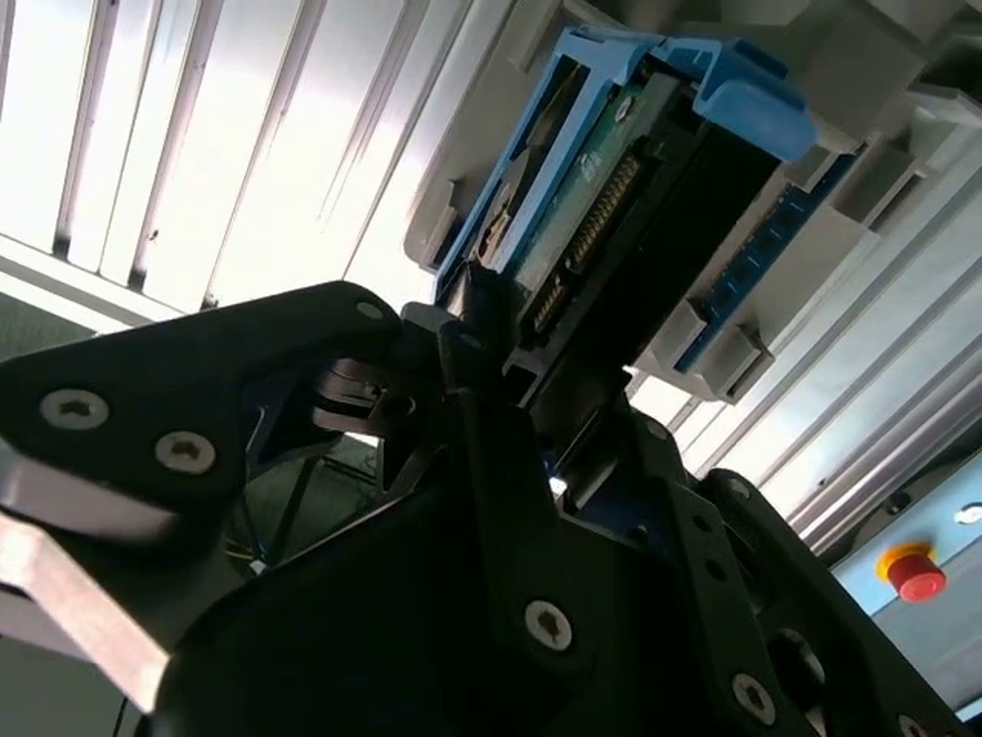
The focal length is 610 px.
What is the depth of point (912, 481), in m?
0.396
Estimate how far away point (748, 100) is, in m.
0.094
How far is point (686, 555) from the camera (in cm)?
8.6
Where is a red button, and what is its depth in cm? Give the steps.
Location: (915, 576)
Endpoints: (904, 557), (931, 598)
Size in the image = √((931 - 904)² + (598 - 557)²) = 49 px
Real size ≈ 2.9 cm
Distance from the camera = focal length × real size / size in the image = 610 × 2.9 / 49 = 36.1 cm
